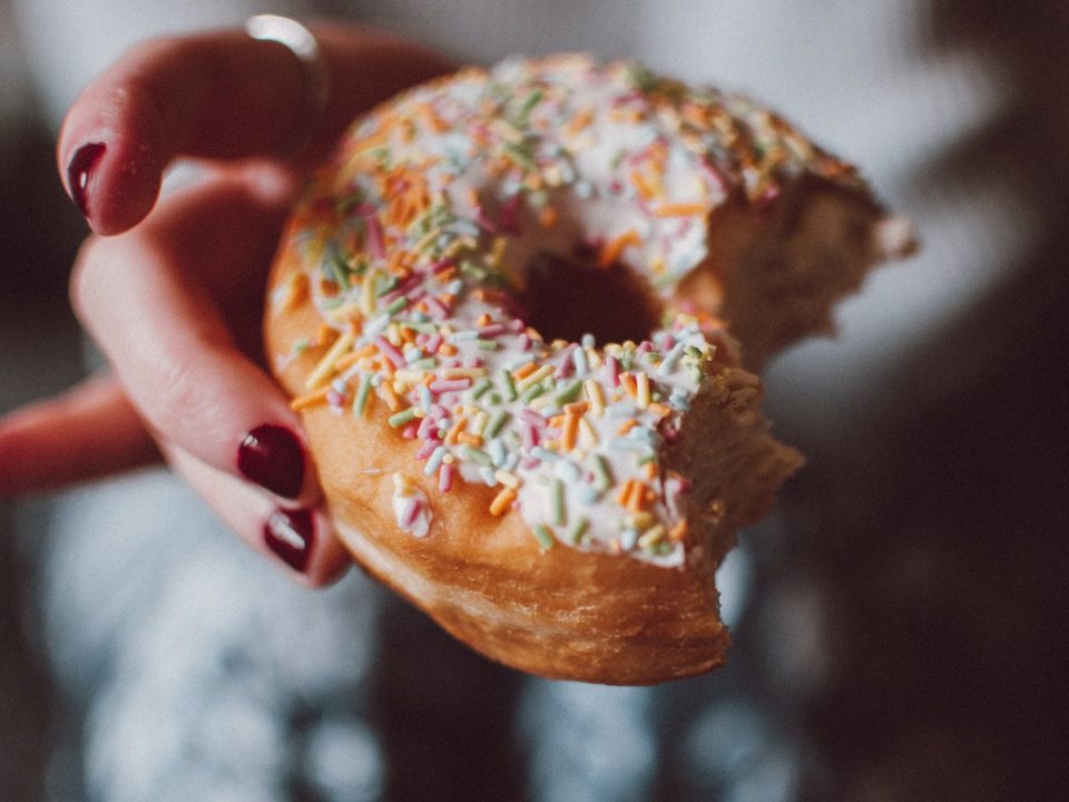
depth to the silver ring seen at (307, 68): 8.6 inches
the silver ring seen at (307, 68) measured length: 0.7 inches
